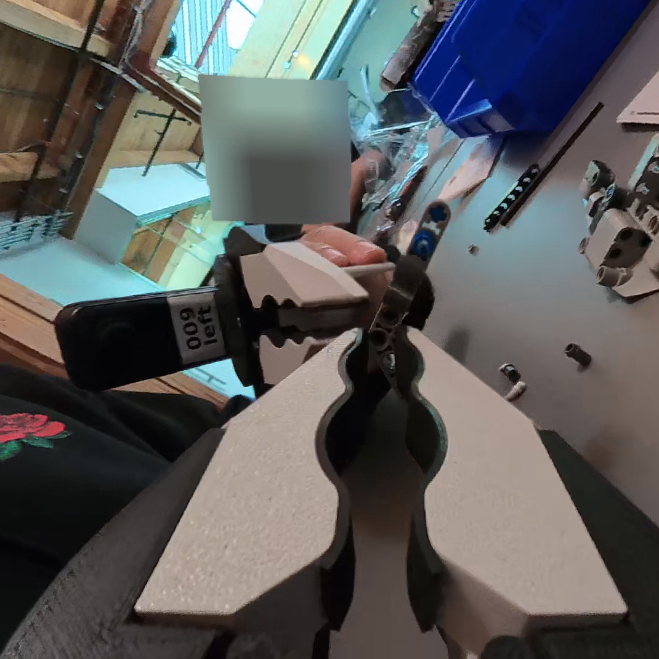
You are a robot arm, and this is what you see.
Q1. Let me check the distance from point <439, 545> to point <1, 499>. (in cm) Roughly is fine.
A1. Approximately 31 centimetres.

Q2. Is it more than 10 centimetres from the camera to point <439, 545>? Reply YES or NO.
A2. NO.

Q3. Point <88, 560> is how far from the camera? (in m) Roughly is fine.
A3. Approximately 0.07 metres.

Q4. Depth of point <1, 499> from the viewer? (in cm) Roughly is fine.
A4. Approximately 29 centimetres.

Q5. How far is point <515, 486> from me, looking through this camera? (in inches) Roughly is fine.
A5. Approximately 3 inches.

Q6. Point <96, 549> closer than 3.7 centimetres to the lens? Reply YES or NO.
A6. NO.

